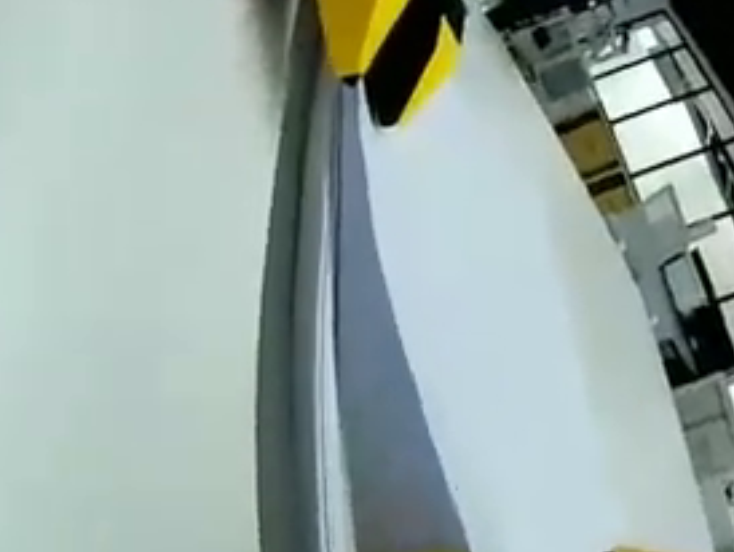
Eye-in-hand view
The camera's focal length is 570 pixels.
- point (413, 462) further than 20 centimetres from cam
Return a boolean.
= false
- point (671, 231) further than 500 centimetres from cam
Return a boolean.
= false
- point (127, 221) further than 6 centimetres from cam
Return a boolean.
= true
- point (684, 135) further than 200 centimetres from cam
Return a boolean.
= true
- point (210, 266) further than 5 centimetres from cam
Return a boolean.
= true
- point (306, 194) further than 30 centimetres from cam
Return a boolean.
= false
